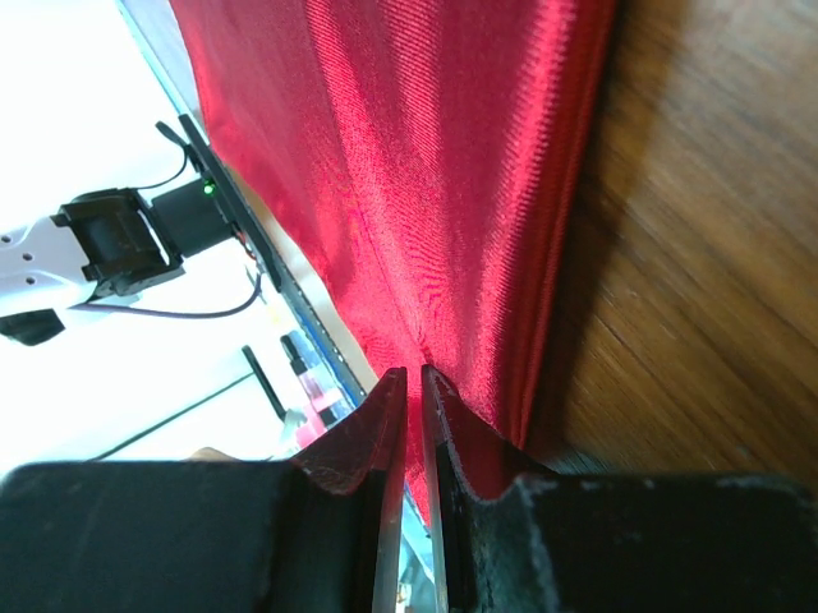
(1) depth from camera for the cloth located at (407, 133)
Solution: roughly 8.7 centimetres
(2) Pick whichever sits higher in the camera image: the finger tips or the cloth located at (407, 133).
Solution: the cloth located at (407, 133)
